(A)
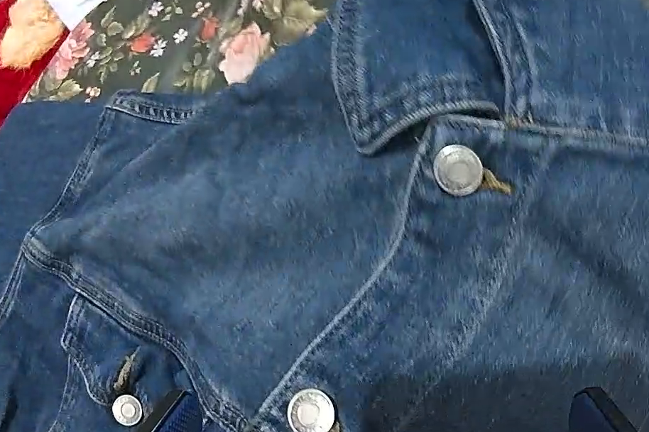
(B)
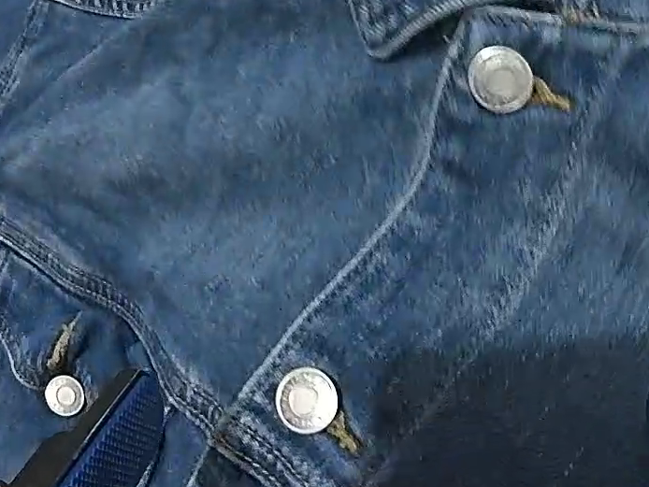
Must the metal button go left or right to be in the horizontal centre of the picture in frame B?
Left.
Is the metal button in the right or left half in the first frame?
Right.
